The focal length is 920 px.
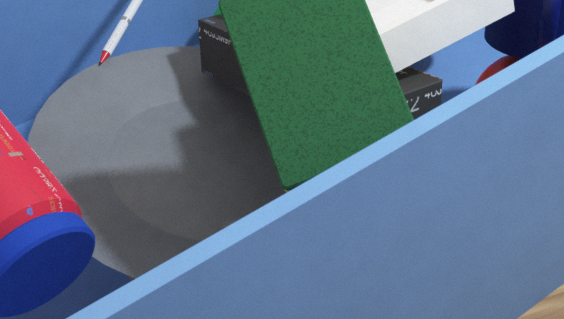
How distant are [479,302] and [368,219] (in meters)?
0.165

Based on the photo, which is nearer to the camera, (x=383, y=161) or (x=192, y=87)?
(x=383, y=161)

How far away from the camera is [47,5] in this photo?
2.336ft

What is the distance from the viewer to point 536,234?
0.545 m

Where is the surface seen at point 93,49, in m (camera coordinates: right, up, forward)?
(-0.157, 0.092, 0.763)

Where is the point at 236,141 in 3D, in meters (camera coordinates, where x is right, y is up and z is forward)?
(-0.031, 0.012, 0.628)

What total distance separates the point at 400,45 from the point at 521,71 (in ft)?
0.305

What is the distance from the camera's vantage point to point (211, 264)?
35.5 cm

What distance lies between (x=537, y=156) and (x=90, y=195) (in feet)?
0.868

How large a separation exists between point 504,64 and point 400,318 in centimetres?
21.6

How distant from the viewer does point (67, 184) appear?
0.562 m

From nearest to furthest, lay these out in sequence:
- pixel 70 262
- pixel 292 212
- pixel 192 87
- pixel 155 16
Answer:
pixel 292 212, pixel 70 262, pixel 192 87, pixel 155 16

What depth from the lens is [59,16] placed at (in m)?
0.724

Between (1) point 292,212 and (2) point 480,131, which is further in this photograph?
(2) point 480,131

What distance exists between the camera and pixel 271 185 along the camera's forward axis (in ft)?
1.979

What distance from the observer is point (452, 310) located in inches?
20.69

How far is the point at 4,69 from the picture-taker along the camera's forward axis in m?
0.718
